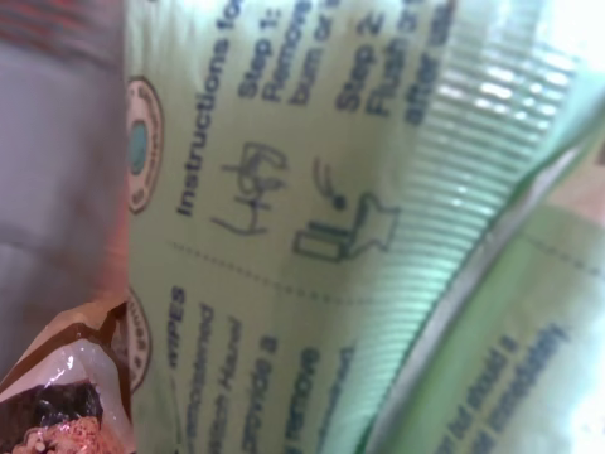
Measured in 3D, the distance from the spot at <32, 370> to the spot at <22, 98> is 417 millimeters.
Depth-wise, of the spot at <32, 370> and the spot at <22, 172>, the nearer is the spot at <32, 370>.
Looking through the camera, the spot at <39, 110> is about 421 millimeters away.
